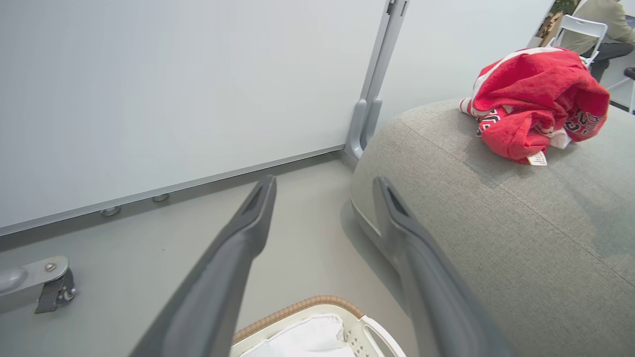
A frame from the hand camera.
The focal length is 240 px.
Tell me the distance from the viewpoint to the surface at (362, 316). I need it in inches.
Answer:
Roughly 12.8 inches.
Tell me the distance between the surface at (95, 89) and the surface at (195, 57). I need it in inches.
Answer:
6.5 inches or so.
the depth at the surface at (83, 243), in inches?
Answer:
The depth is 18.7 inches.
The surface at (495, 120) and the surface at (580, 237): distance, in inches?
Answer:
It's about 6.7 inches.
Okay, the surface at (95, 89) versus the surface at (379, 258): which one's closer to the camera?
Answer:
It's the surface at (95, 89).
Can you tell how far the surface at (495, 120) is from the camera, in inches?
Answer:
The camera is 12.7 inches from the surface at (495, 120).
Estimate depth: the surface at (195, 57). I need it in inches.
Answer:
Close to 16.5 inches.
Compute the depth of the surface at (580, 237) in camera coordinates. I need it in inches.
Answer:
Around 10.5 inches.
